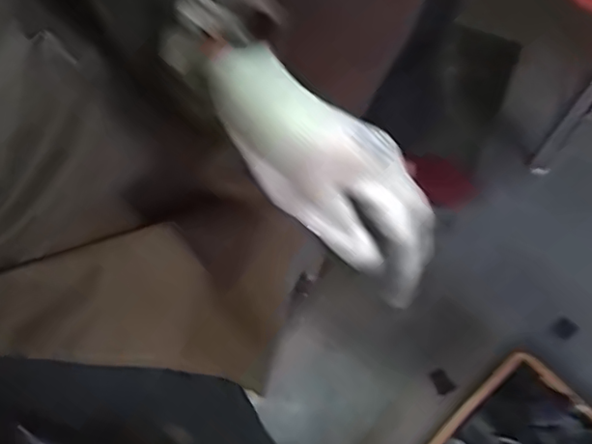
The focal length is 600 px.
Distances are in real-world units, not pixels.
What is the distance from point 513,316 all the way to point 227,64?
74.6cm

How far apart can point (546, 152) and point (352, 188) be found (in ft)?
2.40

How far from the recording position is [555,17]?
1.02 metres

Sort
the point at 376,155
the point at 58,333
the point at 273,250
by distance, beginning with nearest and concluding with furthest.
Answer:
1. the point at 376,155
2. the point at 58,333
3. the point at 273,250

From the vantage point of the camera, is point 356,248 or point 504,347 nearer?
point 356,248

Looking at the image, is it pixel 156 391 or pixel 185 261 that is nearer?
pixel 156 391

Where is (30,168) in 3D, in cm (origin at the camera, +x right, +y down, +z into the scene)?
(-14.7, -3.0, 33.3)

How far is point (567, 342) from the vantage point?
3.198ft

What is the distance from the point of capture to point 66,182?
1.159 ft

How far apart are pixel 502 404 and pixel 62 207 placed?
2.342ft

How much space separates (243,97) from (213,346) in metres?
0.20

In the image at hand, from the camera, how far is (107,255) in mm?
384

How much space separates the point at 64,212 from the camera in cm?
36.1

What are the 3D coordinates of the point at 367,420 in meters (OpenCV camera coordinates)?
(0.108, 0.299, 0.903)

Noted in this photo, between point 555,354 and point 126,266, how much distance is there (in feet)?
2.66

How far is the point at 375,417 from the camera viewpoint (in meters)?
0.91

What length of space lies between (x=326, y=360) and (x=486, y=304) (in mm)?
267

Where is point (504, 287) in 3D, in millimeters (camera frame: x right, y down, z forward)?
(329, 103, 944)

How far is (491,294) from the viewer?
3.102 feet

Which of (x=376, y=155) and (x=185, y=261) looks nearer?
(x=376, y=155)

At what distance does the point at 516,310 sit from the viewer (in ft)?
3.02

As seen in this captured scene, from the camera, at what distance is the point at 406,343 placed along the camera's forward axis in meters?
0.96

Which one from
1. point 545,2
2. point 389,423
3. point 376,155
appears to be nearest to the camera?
point 376,155
